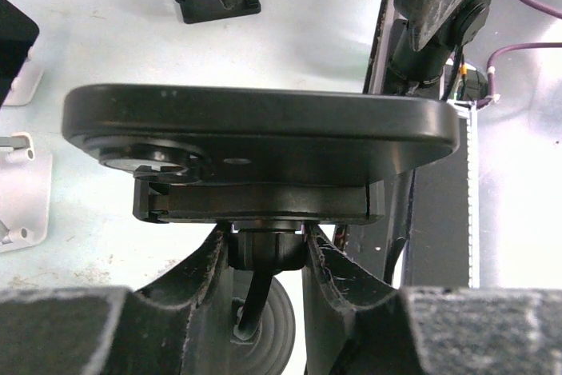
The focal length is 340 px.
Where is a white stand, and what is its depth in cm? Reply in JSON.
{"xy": [7, 202], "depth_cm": 33.1}
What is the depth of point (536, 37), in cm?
49.5
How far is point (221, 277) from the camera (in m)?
0.084
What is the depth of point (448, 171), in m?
0.375
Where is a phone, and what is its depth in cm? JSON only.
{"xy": [177, 134], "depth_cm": 5.2}
